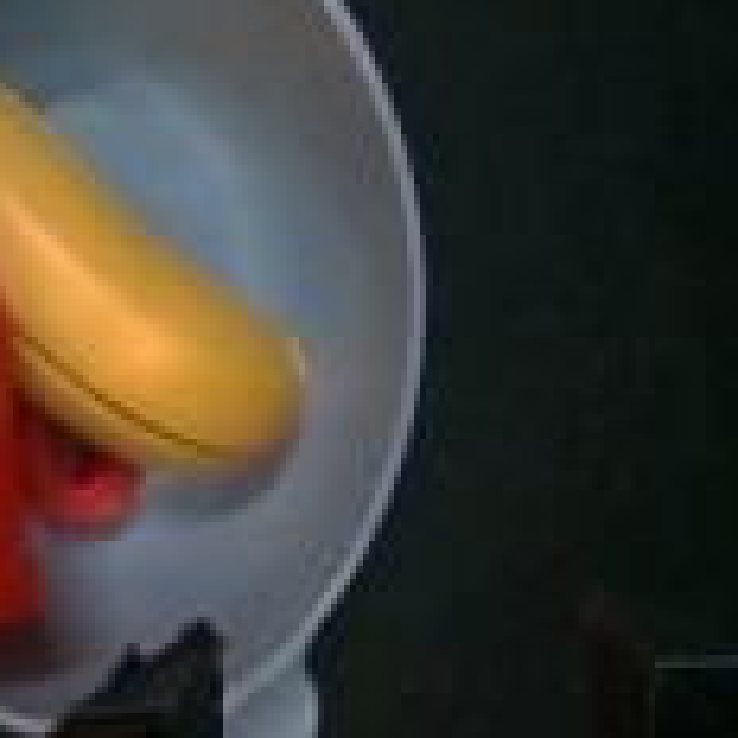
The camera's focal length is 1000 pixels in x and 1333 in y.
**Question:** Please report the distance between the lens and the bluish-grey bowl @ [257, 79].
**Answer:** Roughly 21.0 cm.

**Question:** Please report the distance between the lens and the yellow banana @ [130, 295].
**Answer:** Roughly 18.8 cm.

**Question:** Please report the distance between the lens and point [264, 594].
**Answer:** Roughly 20.6 cm.

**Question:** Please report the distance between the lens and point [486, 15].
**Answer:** Roughly 25.3 cm.

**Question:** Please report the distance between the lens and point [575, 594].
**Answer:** Roughly 28.0 cm.

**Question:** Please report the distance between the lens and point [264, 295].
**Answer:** Roughly 23.0 cm.

